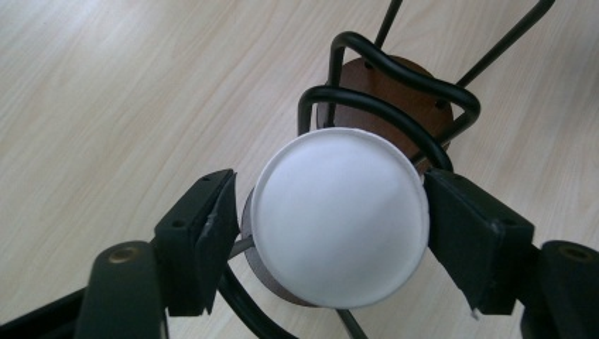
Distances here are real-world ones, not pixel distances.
> How far is the spot at pixel column 486, row 116 away from the spot at pixel column 188, row 277?
10.4 inches
> How far is the spot at pixel column 360, row 21 away from the spot at pixel column 393, row 180?
9.2 inches
> How far is the spot at pixel column 445, row 134 away from the spot at pixel column 115, row 99?
9.9 inches
